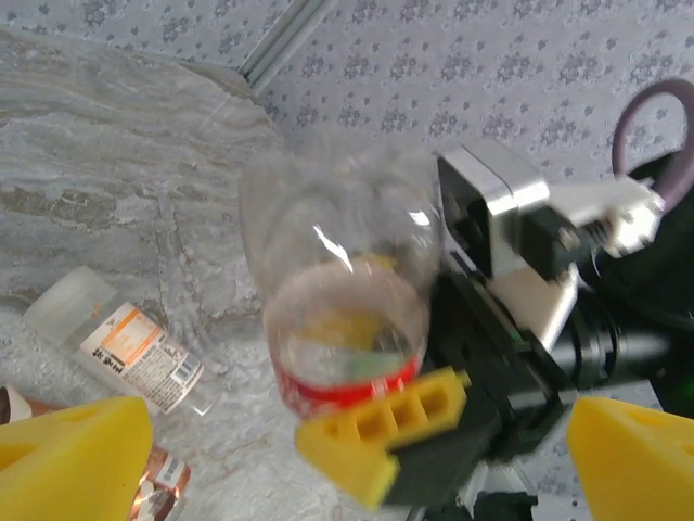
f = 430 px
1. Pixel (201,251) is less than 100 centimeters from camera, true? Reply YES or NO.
YES
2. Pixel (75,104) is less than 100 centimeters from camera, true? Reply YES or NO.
YES
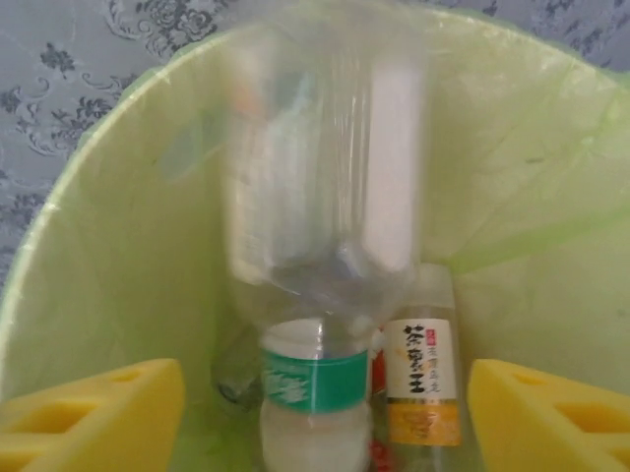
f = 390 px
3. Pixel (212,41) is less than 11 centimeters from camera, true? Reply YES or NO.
NO
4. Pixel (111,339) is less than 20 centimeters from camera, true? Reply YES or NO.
YES
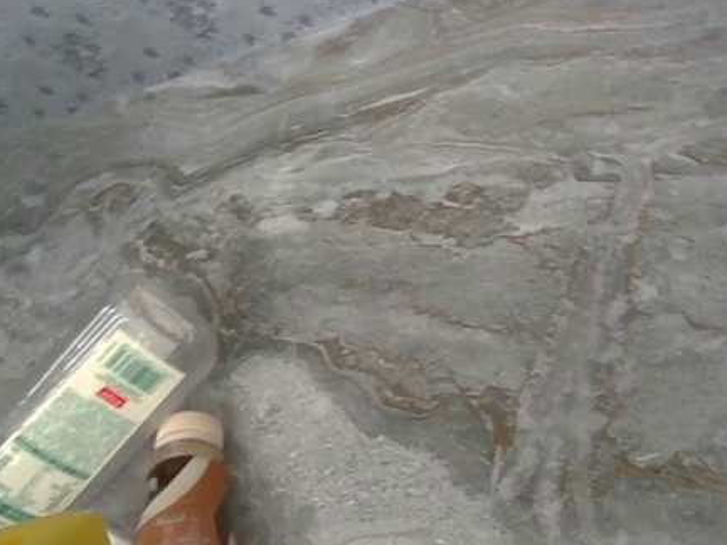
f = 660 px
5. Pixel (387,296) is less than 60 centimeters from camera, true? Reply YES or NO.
YES
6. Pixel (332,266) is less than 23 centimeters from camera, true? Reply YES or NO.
NO
